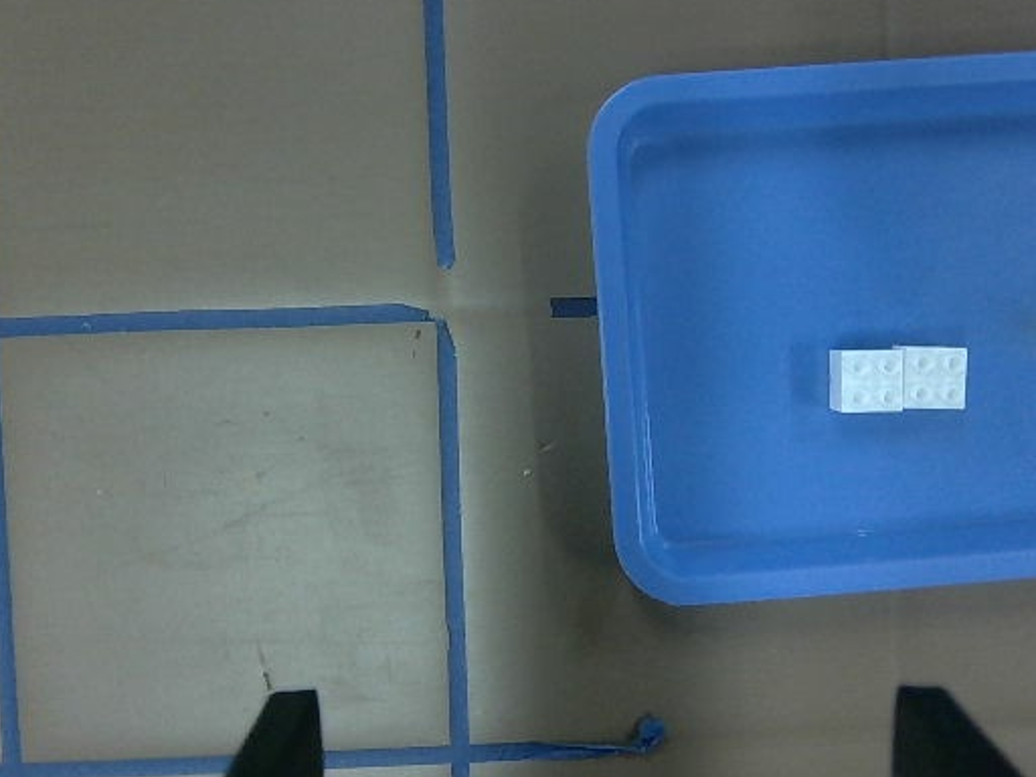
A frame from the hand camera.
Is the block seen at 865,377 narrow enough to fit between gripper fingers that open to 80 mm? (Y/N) Y
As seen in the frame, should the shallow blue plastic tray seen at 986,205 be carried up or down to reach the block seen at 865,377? Down
